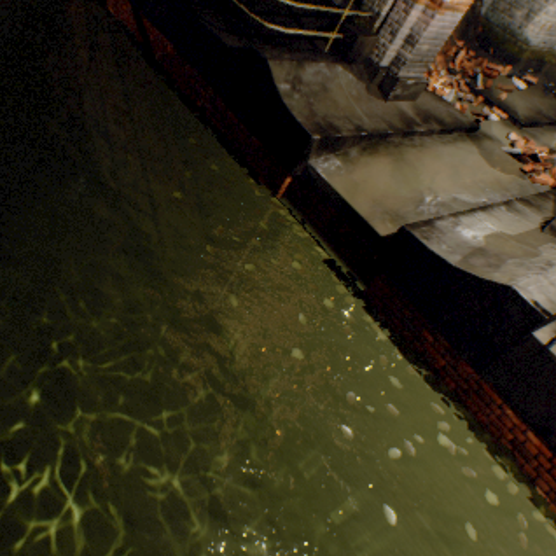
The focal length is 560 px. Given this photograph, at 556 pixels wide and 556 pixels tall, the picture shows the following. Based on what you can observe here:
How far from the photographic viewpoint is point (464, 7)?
8.58 meters

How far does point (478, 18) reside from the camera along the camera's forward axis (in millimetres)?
12901

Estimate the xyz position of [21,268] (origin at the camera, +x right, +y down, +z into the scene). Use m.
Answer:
(-4.85, -0.18, 9.94)

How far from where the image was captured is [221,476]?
28.8 feet

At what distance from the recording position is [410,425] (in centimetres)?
729

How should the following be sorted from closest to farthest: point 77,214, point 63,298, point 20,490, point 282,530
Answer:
point 20,490, point 282,530, point 63,298, point 77,214

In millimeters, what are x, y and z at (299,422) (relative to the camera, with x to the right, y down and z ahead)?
(246, 2113, 8665)

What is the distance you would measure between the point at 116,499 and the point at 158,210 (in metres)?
4.95

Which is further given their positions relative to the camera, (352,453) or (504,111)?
(504,111)

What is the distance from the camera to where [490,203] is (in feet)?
27.6

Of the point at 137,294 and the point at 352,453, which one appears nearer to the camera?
the point at 352,453

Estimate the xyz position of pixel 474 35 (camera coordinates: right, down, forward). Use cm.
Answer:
(427, -545, 1294)

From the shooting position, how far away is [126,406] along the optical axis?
9.04 metres

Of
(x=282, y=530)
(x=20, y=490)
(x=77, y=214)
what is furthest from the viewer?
(x=77, y=214)

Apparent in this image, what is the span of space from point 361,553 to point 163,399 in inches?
142

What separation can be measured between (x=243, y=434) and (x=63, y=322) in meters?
3.66

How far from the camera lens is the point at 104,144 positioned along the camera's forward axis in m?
11.2

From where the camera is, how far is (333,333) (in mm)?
7842

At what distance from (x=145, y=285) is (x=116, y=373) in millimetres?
1798

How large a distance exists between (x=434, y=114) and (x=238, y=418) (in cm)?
600

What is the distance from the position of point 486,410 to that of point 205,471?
4.28 meters

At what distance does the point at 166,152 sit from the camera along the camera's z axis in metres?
9.70
